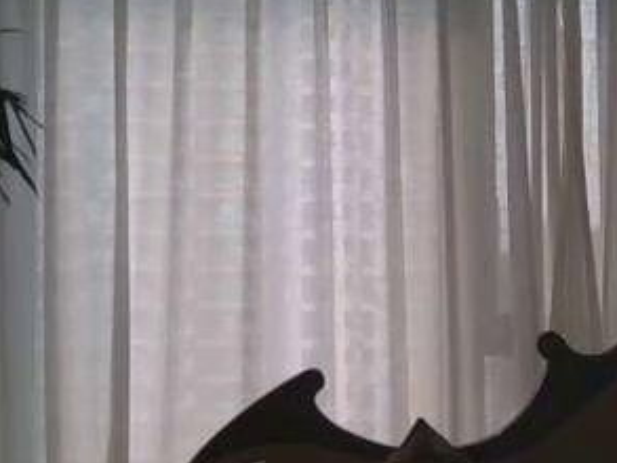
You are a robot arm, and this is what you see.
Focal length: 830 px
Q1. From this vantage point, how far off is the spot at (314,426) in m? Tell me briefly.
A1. It's roughly 1.79 m from the lens.

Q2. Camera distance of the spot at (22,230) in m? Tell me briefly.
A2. Somewhere near 2.42 m.

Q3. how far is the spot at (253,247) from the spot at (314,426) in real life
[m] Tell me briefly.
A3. My estimate is 0.76 m.

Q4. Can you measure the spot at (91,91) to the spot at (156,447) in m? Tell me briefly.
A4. roughly 1.02 m

